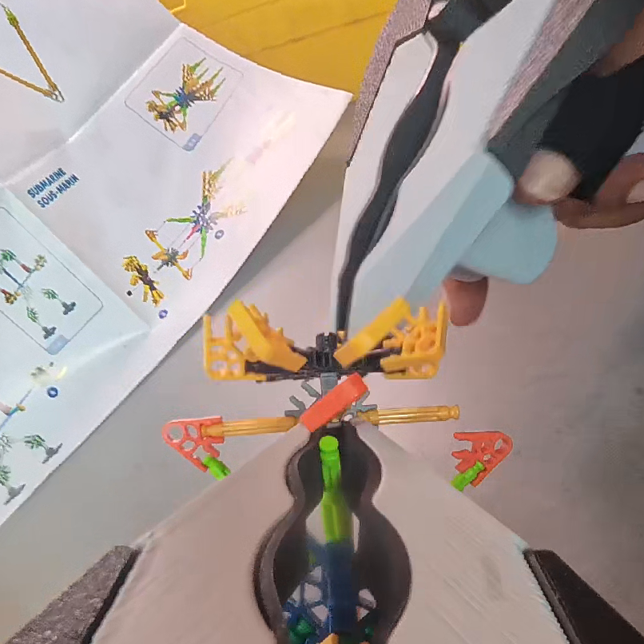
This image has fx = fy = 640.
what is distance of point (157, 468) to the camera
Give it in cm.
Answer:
32.4 centimeters
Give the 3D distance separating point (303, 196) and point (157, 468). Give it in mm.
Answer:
219 millimeters
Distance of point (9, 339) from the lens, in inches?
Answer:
15.7 inches
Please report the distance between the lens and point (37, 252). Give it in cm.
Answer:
40.7 centimeters
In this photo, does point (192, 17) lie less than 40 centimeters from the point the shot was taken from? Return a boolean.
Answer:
false
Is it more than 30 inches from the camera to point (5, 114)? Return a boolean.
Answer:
false
